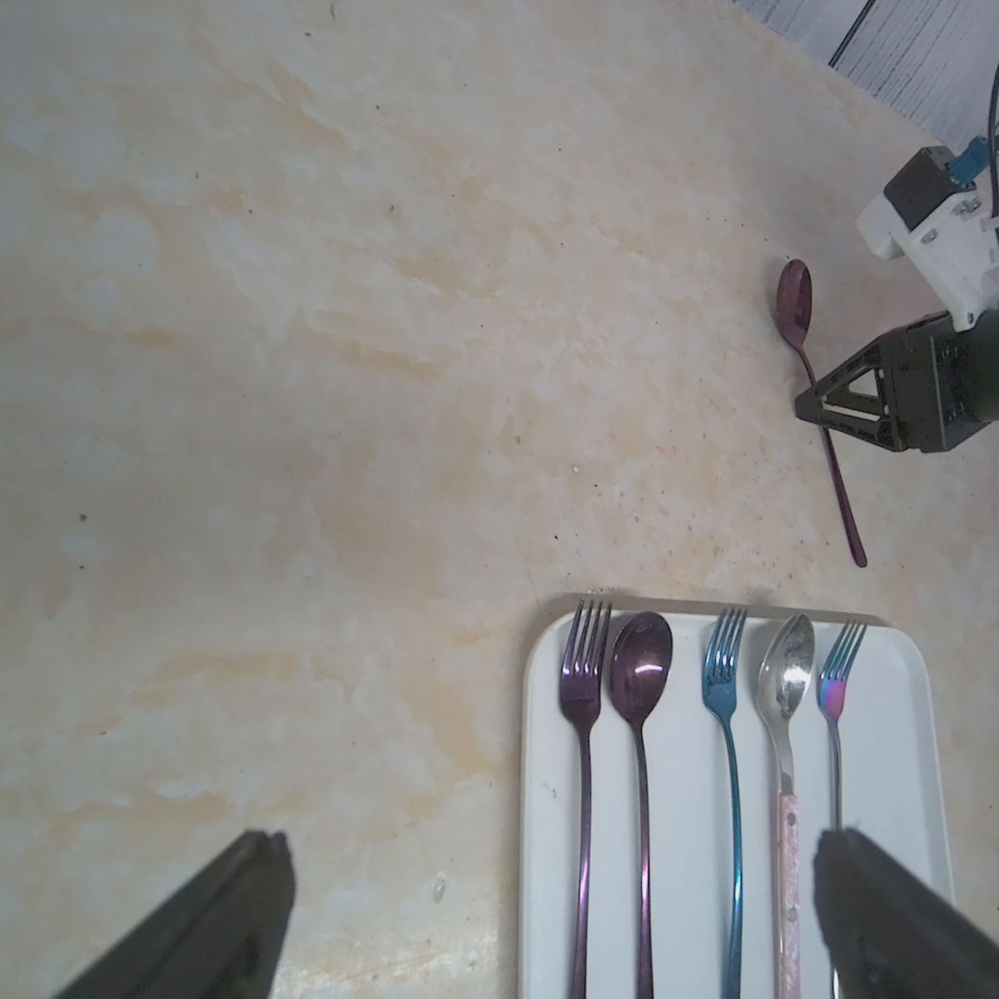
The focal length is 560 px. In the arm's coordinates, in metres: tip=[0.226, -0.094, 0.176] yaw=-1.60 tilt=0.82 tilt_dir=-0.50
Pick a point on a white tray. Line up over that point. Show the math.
White tray: at (890, 737)
Going straight down, the gripper lands at: (354, 727)
Offset right in the image ≈ 0.342 m
Offset up in the image ≈ -0.021 m
Image right, in the arm's axes = (cos(yaw), sin(yaw)) = (cos(-1.60), sin(-1.60)) = (-0.029, -1.000)
Image up, in the arm's axes = (-sin(yaw), cos(yaw)) = (1.000, -0.029)
Move = offset right × image right + offset up × image up = 0.342 × (-0.029, -1.000) + (-0.021) × (1.000, -0.029) = (-0.031, -0.341) m
Goal = tip + move = (0.226, -0.094) + (-0.031, -0.341) = (0.195, -0.435) m
Distance to move = √((-0.031)² + (-0.341)²) = 0.342 m
Lined up before the move (within 0.02 m)? 0.342 ≥ 0.02, so no
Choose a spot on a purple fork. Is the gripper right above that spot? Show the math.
Purple fork: at (590, 626)
Going straight down, the gripper lands at: (354, 727)
Offset right in the image ≈ 0.110 m
Offset up in the image ≈ 0.041 m
Image right, in the arm's axes = (cos(yaw), sin(yaw)) = (cos(-1.60), sin(-1.60)) = (-0.029, -1.000)
Image up, in the arm's axes = (-sin(yaw), cos(yaw)) = (1.000, -0.029)
Move = offset right × image right + offset up × image up = 0.110 × (-0.029, -1.000) + 0.041 × (1.000, -0.029) = (0.038, -0.111) m
Goal = tip + move = (0.226, -0.094) + (0.038, -0.111) = (0.264, -0.205) m
Distance to move = √(0.038² + (-0.111)²) = 0.117 m
Lined up (within 0.02 m)? 0.117 ≥ 0.02, so no
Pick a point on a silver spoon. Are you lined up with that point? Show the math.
Silver spoon: at (790, 657)
Going straight down, the gripper lands at: (354, 727)
Offset right in the image ≈ 0.238 m
Offset up in the image ≈ 0.027 m
Image right, in the arm's axes = (cos(yaw), sin(yaw)) = (cos(-1.60), sin(-1.60)) = (-0.029, -1.000)
Image up, in the arm's axes = (-sin(yaw), cos(yaw)) = (1.000, -0.029)
Move = offset right × image right + offset up × image up = 0.238 × (-0.029, -1.000) + 0.027 × (1.000, -0.029) = (0.020, -0.239) m
Goal = tip + move = (0.226, -0.094) + (0.020, -0.239) = (0.246, -0.333) m
Distance to move = √(0.020² + (-0.239)²) = 0.240 m
Lined up (within 0.02 m)? 0.240 ≥ 0.02, so no
